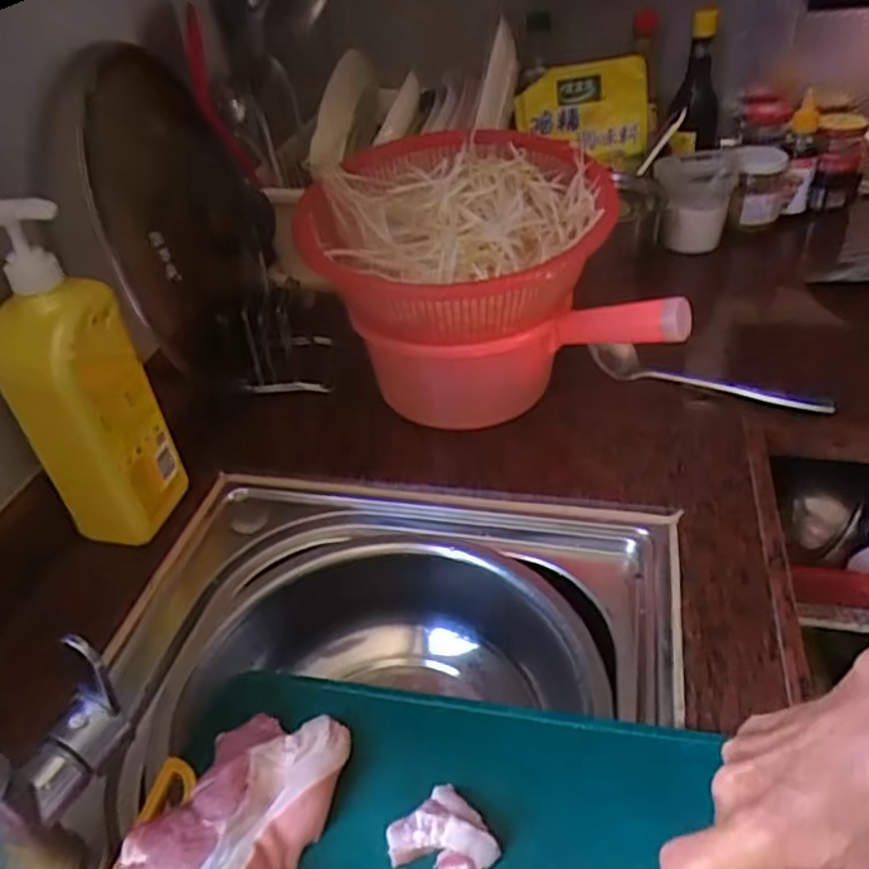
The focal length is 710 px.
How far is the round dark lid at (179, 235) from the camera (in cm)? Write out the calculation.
Opposite edges: (84, 108), (248, 356)
Actual size: about 28.6 cm
Size in the image = sqrt((248 - 84)^2 + (356 - 108)^2) = 297 px
Distance = focal length * actual size / size in the image = 710 * 28.6 / 297 = 68.4 cm
